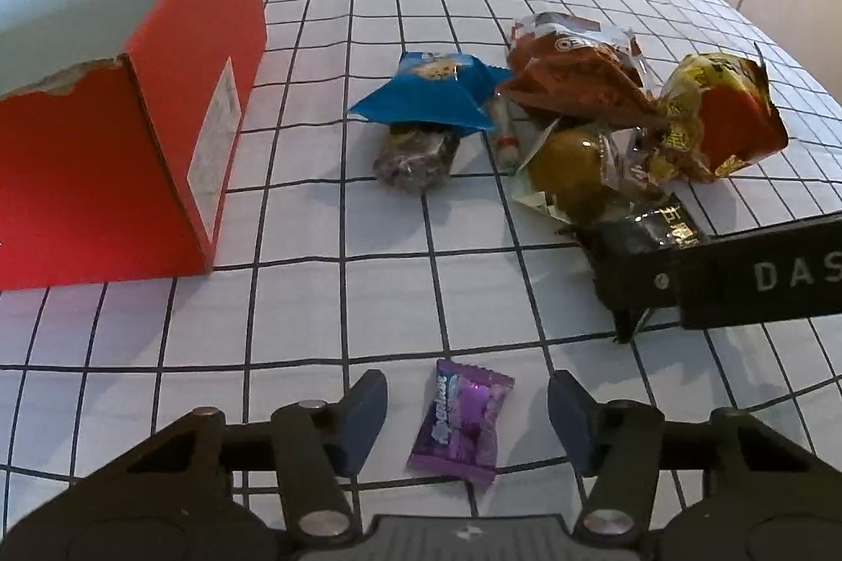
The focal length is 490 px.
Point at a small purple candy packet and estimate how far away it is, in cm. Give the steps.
Pixel: (456, 442)
Edge pixels: (427, 414), (496, 428)
Size in the image = √((496 - 427)² + (428 - 414)²) = 70 px
Real size ≈ 2.3 cm
Depth = focal length × real size / size in the image = 490 × 2.3 / 70 = 16.1 cm
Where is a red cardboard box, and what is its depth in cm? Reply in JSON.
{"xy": [107, 65], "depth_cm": 9.8}
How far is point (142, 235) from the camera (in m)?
0.15
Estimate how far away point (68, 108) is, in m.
0.10
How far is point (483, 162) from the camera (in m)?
0.24
